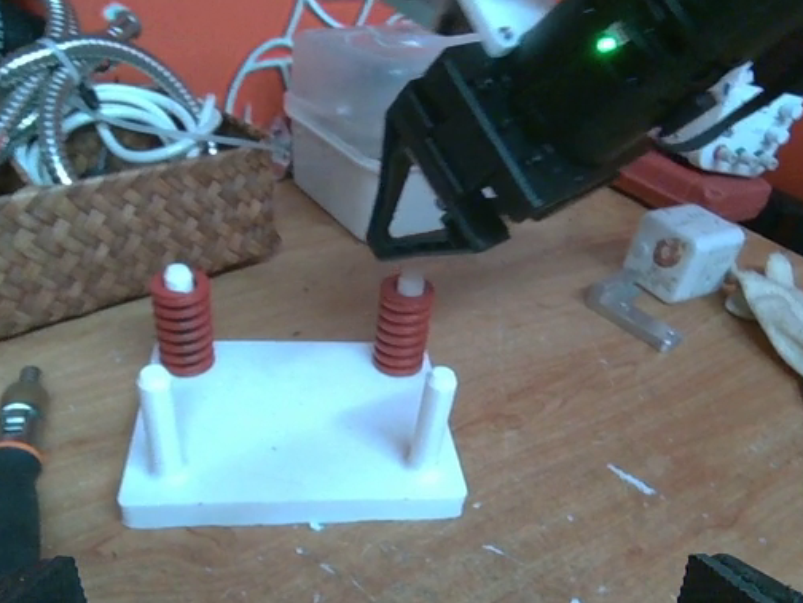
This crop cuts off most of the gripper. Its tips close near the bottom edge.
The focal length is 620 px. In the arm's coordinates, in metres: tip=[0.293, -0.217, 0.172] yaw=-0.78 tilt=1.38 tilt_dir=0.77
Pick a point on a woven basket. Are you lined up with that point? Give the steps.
Woven basket: at (47, 251)
Where the gripper would land if lowered vertically: below the image
Error right in the image ≈ -0.181 m
Error up in the image ≈ 0.258 m
Image right, in the arm's axes = (cos(yaw), sin(yaw)) = (cos(-0.78), sin(-0.78)) = (0.711, -0.703)
Image up, in the arm's axes = (-sin(yaw), cos(yaw)) = (0.703, 0.711)
Move = error right * image right + error up * image up = -0.181 * (0.711, -0.703) + 0.258 * (0.703, 0.711) = (0.053, 0.311) m
Target = tip + move = (0.293, -0.217) + (0.053, 0.311) = (0.346, 0.094) m
Distance to move = sqrt(0.053^2 + 0.311^2) = 0.315 m
Lined up (within 0.02 m)? 0.315 >= 0.02, so no
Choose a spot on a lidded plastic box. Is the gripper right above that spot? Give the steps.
Lidded plastic box: at (333, 122)
Where the gripper would land if lowered vertically: below the image
Error right in the image ≈ -0.034 m
Error up in the image ≈ 0.438 m
Image right, in the arm's axes = (cos(yaw), sin(yaw)) = (cos(-0.78), sin(-0.78)) = (0.711, -0.703)
Image up, in the arm's axes = (-sin(yaw), cos(yaw)) = (0.703, 0.711)
Move = error right * image right + error up * image up = -0.034 * (0.711, -0.703) + 0.438 * (0.703, 0.711) = (0.284, 0.335) m
Target = tip + move = (0.293, -0.217) + (0.284, 0.335) = (0.577, 0.118) m
Distance to move = sqrt(0.284^2 + 0.335^2) = 0.439 m
Lined up (within 0.02 m)? 0.439 >= 0.02, so no
